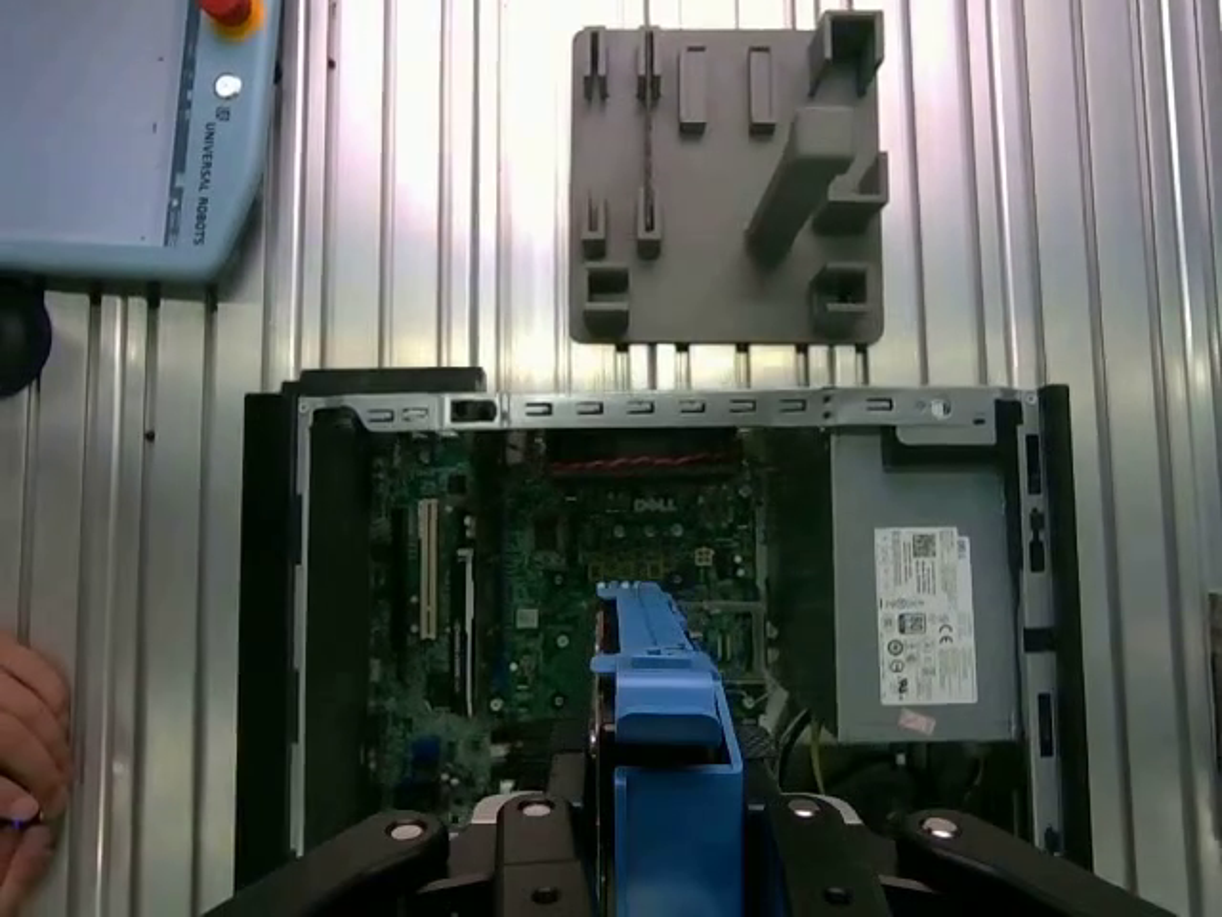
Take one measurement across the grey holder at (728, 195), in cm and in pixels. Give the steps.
True span ≈ 20.2 cm
Edge pixels: (571, 178), (884, 178)
Span in pixels = 884 - 571 = 313 px
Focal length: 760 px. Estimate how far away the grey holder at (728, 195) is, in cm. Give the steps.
Distance = focal length * true span / span in pixels = 760 * 20.2 / 313 = 49.0 cm
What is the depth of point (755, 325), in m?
0.500
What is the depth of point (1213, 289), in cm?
50.4
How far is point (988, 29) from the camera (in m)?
0.523
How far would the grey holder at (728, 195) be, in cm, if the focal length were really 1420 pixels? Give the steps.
Distance = focal length * true span / span in pixels = 1420 * 20.2 / 313 = 91.6 cm
